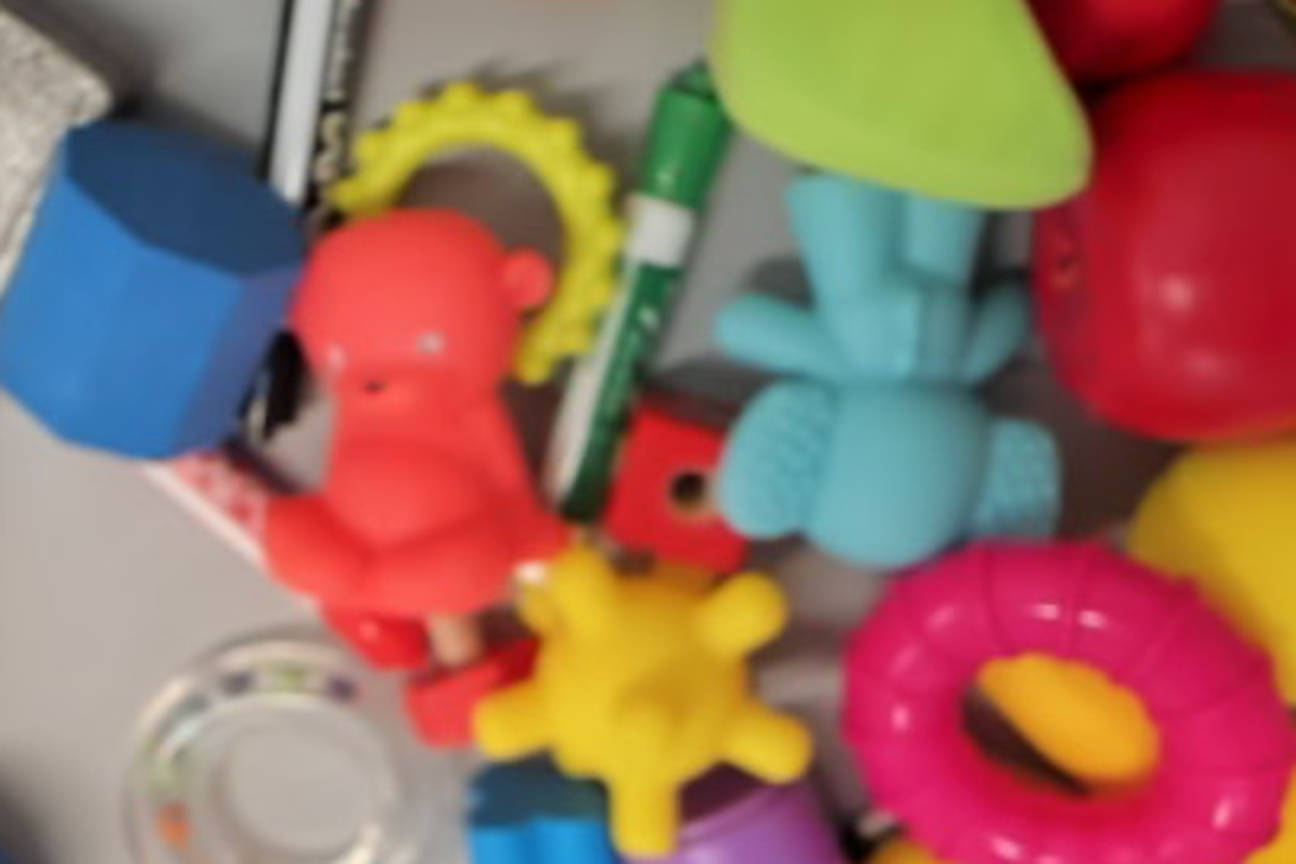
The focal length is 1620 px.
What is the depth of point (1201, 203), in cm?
30.7
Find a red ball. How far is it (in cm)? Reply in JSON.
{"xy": [1249, 260], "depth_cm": 30.5}
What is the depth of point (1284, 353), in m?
0.310
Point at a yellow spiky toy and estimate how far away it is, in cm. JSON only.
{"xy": [638, 699], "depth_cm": 35.3}
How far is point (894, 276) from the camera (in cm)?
34.6
